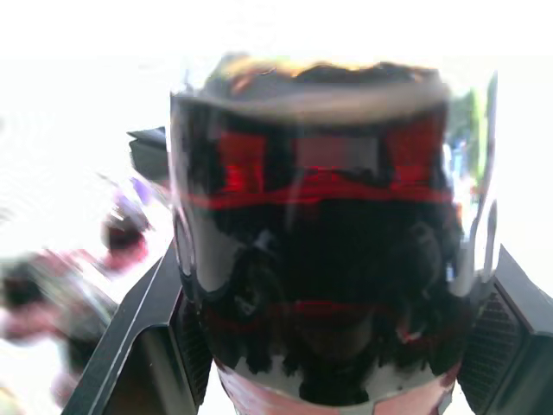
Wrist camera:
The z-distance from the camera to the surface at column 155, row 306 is 6.2 centimetres.
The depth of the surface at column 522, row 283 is 6.3 centimetres.
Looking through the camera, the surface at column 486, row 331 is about 6.3 centimetres away.
